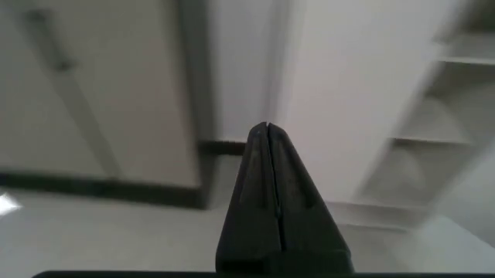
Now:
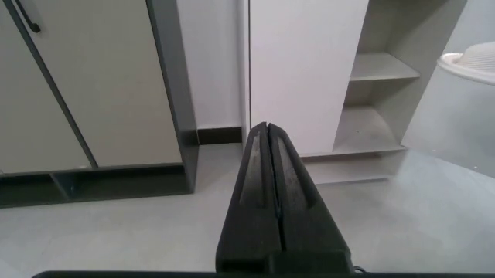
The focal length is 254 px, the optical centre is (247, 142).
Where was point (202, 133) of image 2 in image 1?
[221, 144]
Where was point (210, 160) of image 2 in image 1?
[228, 174]
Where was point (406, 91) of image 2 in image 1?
[449, 152]
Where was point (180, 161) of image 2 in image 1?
[195, 185]
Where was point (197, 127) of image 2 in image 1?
[216, 138]
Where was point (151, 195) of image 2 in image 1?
[166, 206]
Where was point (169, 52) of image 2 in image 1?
[193, 88]
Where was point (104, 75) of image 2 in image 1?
[126, 110]
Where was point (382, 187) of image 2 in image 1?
[398, 238]
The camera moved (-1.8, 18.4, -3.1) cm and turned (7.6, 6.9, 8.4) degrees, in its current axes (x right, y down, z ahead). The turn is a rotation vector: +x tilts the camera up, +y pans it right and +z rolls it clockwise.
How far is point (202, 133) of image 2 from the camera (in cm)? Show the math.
Same point in image 1: (221, 144)
Lens distortion: small
With the camera's turn undone = (221, 144) rotated by (-7.6, -6.9, -8.4) degrees = (192, 184)
Shift in y = 184 - 133 = 51 px
Pixels from centre = 184 - 142 = 42 px
Depth = (focal length * move down - pixels from centre * move ahead) / shift = (254 * 18.4 - 42 * (-3.1)) / 51 = (4673.6 - (-130.2)) / 51 = 4803.8 / 51 = 94.2 cm
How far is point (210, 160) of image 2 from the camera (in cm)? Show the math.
Same point in image 1: (228, 174)
Lens distortion: small
With the camera's turn undone = (228, 174) rotated by (-7.6, -6.9, -8.4) degrees = (204, 215)
Shift in y = 215 - 160 = 55 px
Pixels from centre = 215 - 142 = 73 px
Depth = (focal length * move down - pixels from centre * move ahead) / shift = (254 * 18.4 - 73 * (-3.1)) / 55 = (4673.6 - (-226.3)) / 55 = 4899.9 / 55 = 89.1 cm
